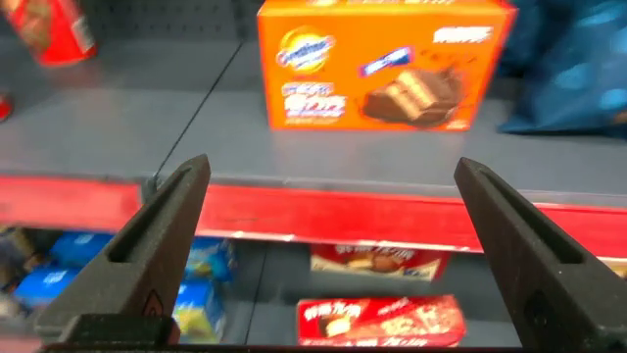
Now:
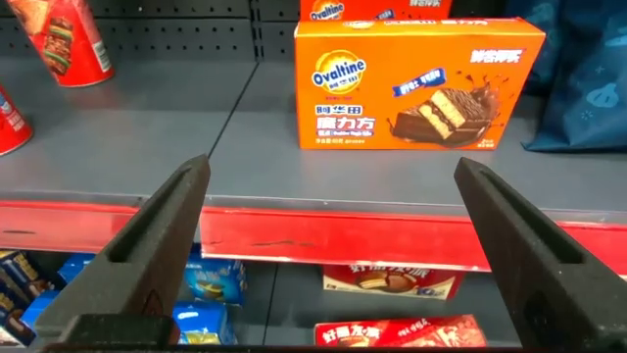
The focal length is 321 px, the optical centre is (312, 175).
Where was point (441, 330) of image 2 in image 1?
[420, 309]
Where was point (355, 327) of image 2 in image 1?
[337, 304]
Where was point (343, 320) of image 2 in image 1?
[326, 297]
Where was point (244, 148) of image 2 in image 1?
[216, 128]
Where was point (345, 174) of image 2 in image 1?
[312, 153]
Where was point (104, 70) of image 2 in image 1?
[85, 48]
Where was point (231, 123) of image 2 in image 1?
[207, 103]
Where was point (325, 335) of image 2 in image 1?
[307, 312]
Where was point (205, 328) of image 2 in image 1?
[191, 303]
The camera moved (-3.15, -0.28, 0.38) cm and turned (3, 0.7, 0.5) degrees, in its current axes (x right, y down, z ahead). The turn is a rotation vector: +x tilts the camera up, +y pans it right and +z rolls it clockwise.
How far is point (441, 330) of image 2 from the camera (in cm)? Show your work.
Same point in image 1: (420, 309)
Lens distortion: small
Corrected for the turn = (420, 309) rotated by (-3, -0.7, -0.5) degrees = (419, 328)
Disparity in x = 419 - 441 = -22 px
Pixels from centre = 419 - 312 = 107 px
Depth = (focal length × move right - pixels from centre × move ahead) / disparity = (321 × (-3.15) - 107 × 0.38) / (-22) = (-1011.15 - 40.66) / (-22) = -1051.81 / (-22) = 47.8 cm
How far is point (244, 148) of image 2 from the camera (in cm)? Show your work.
Same point in image 1: (216, 128)
Lens distortion: small
Corrected for the turn = (216, 128) rotated by (-3, -0.7, -0.5) degrees = (212, 146)
Disparity in x = 212 - 244 = -32 px
Pixels from centre = 212 - 312 = -100 px
Depth = (focal length × move right - pixels from centre × move ahead) / disparity = (321 × (-3.15) - (-100) × 0.38) / (-32) = (-1011.15 - (-38)) / (-32) = -973.15 / (-32) = 30.4 cm
